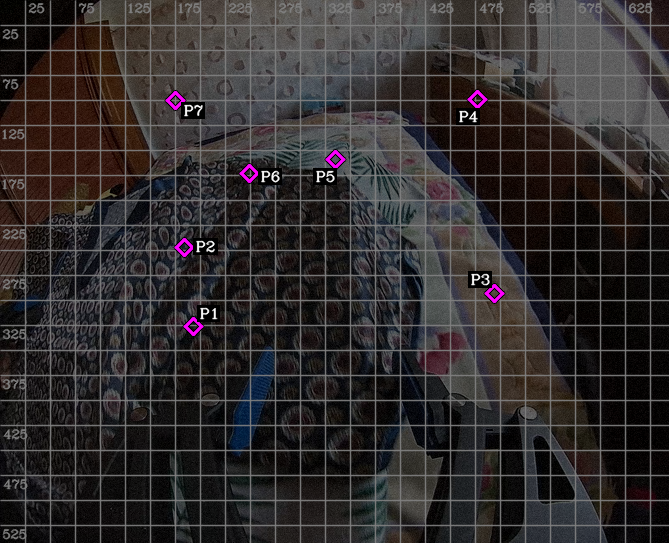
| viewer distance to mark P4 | 1005 mm |
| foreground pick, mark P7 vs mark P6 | mark P6 |
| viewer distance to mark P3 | 429 mm |
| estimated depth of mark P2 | 191 mm |
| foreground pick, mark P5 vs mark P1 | mark P1 |
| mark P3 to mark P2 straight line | 499 mm |
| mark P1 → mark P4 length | 1654 mm |
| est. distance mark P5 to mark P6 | 104 mm |
